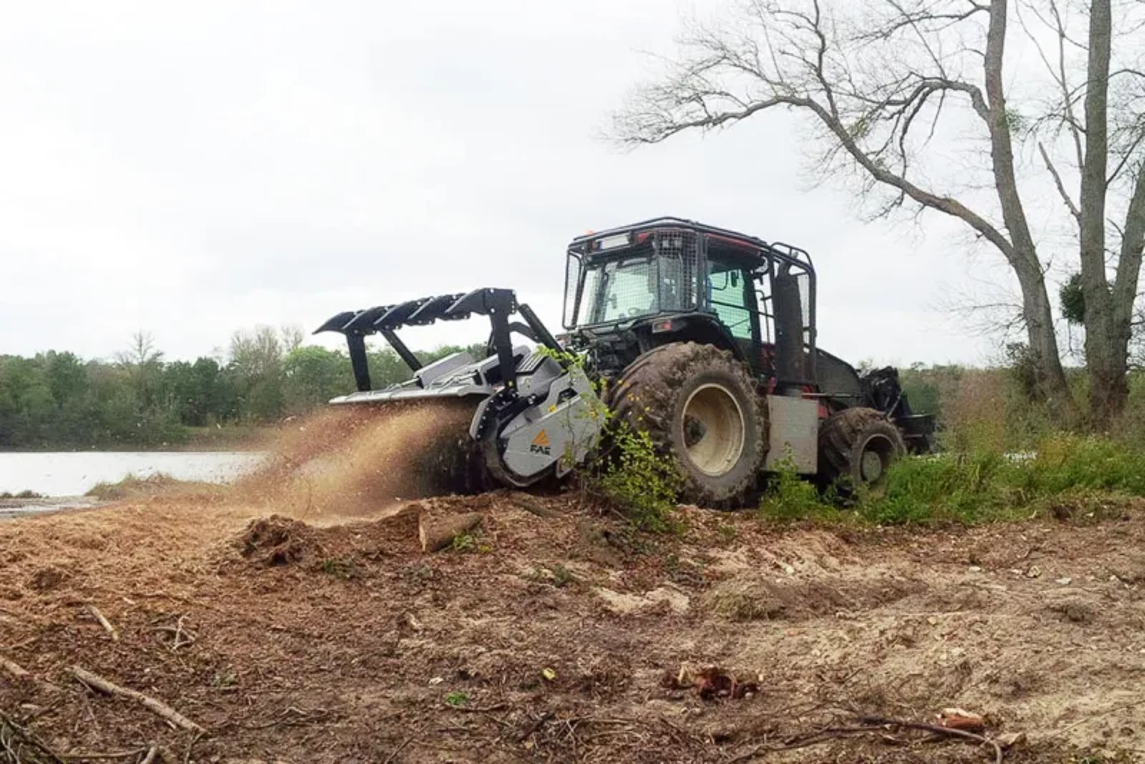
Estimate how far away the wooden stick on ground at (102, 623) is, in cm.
414.5
